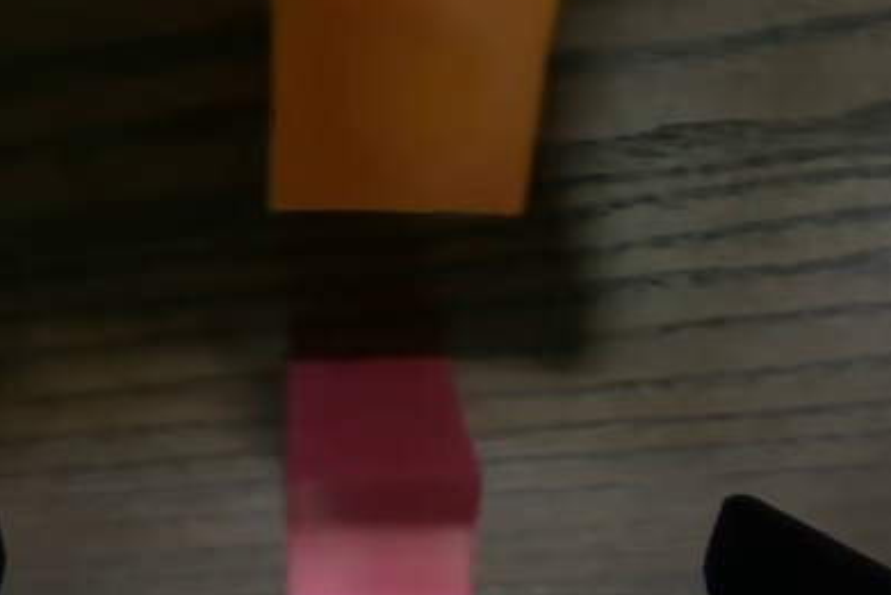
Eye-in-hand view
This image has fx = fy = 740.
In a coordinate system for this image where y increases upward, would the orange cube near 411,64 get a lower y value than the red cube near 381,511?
no
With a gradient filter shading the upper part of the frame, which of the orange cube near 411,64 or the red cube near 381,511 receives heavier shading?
the orange cube
